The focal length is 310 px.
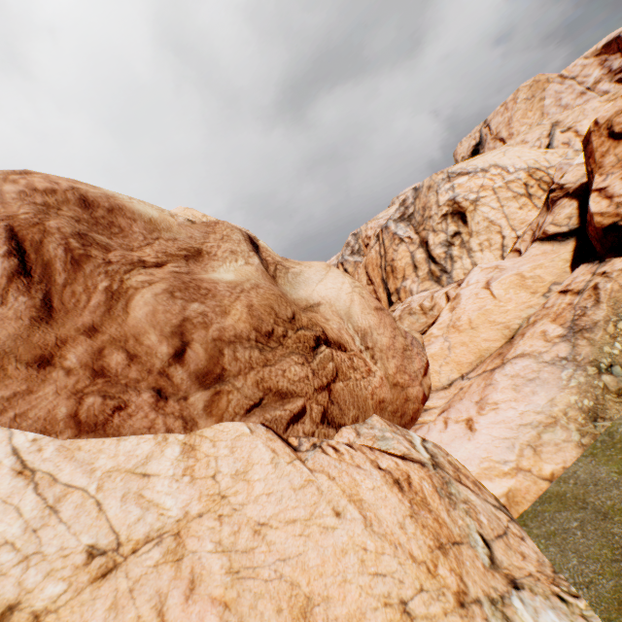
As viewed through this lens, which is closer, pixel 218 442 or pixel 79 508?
pixel 79 508

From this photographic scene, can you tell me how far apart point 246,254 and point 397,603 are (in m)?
9.45

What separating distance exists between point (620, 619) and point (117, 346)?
9.96m

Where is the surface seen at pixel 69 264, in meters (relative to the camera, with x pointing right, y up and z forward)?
(-5.39, 1.03, 6.95)

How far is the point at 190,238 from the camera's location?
1027cm

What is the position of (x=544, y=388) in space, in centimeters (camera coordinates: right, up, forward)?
(723, -239, 962)

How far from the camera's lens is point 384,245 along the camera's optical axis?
33094mm

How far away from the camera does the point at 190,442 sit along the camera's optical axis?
21.8ft

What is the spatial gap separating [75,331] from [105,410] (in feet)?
5.80

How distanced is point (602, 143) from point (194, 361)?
1673 centimetres

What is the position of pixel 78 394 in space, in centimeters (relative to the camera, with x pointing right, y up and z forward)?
(-450, -161, 601)

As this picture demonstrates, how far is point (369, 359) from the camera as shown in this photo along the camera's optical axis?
10.7 m

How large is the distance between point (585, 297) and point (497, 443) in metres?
5.54

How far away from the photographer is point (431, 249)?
2722cm

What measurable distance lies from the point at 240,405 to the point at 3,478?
411cm

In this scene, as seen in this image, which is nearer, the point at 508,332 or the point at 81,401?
the point at 81,401

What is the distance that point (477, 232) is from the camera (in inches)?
992

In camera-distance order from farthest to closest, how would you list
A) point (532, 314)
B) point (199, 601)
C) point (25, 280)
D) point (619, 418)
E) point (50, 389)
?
1. point (532, 314)
2. point (619, 418)
3. point (25, 280)
4. point (50, 389)
5. point (199, 601)

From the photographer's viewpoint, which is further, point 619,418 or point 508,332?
point 508,332

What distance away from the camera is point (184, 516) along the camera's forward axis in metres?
5.41

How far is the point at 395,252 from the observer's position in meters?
31.0

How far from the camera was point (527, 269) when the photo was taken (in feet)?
46.1

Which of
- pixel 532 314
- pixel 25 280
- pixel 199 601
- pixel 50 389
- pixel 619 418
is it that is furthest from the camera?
pixel 532 314
